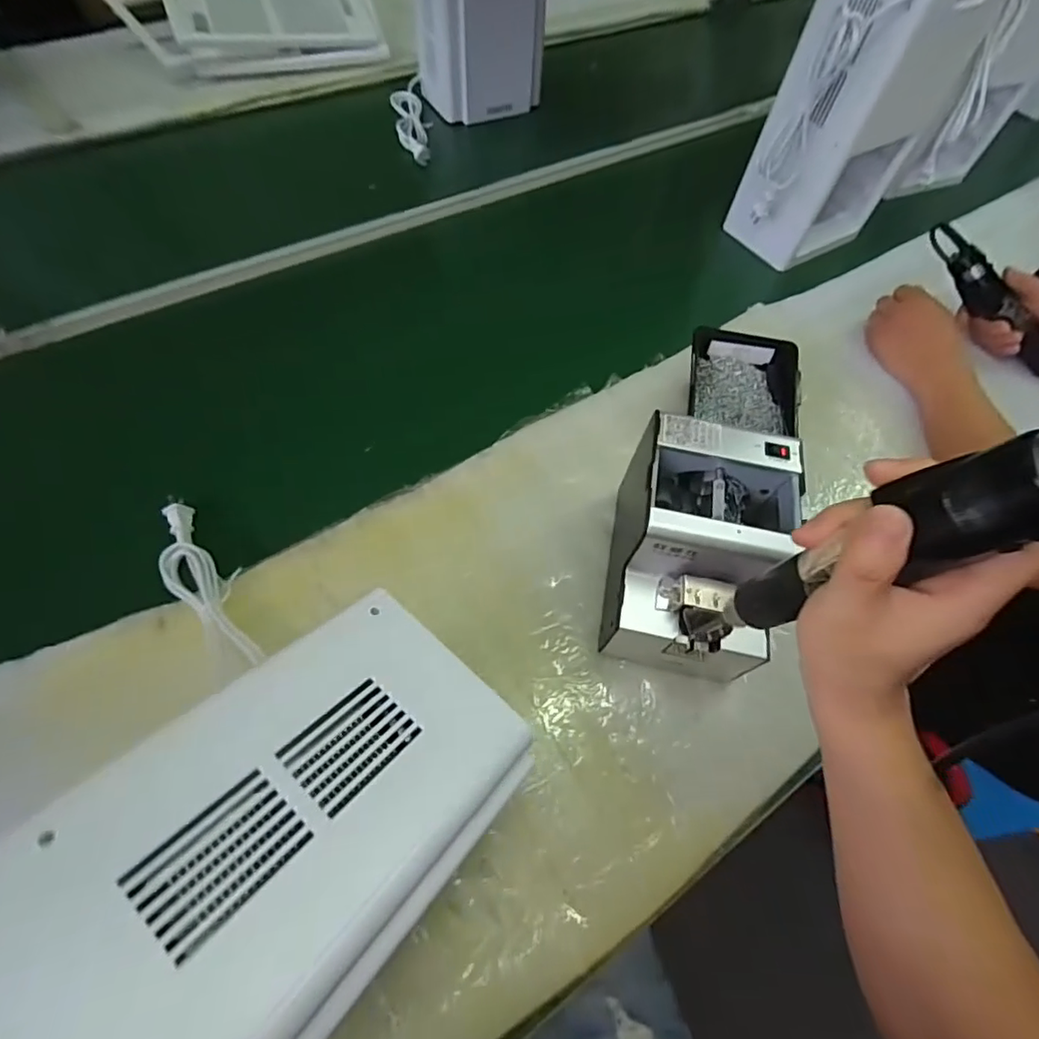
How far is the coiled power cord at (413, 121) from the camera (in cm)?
96.0
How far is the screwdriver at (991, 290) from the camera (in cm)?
72.3
